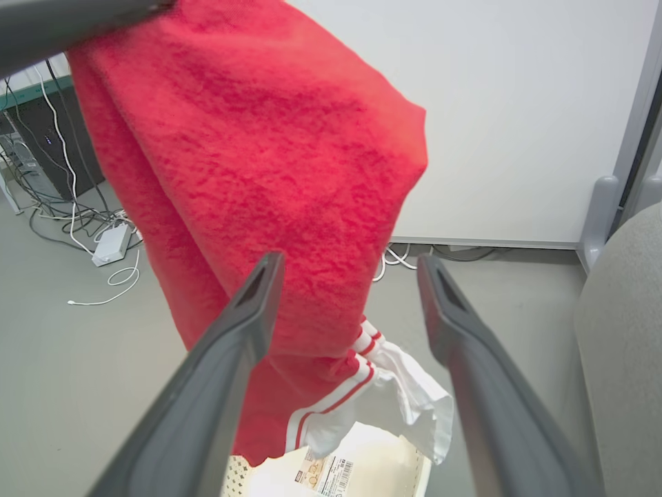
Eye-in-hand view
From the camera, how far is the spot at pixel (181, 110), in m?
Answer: 0.115 m
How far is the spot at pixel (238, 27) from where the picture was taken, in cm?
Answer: 11.5 cm
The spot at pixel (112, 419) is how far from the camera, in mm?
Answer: 683 mm
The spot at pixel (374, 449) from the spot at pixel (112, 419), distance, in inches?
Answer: 20.8 in
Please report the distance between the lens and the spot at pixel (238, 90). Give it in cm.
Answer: 11.3 cm
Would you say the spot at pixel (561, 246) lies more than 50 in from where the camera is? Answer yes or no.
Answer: no
